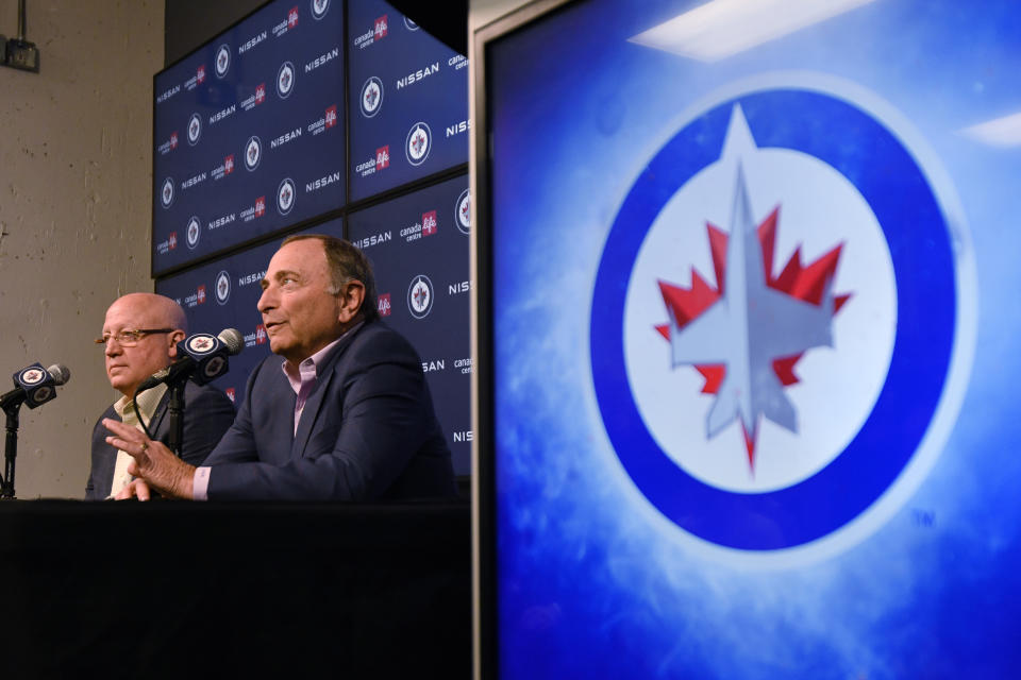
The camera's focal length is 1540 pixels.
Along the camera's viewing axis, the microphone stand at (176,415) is 265.4 cm out.
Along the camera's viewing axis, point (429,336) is 347.8 cm out.
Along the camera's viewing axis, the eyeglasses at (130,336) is 346.1 cm out.
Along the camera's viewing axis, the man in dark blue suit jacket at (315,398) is 254.6 cm out.
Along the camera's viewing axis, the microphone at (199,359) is 260.0 cm out.
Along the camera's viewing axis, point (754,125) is 156.2 cm out.
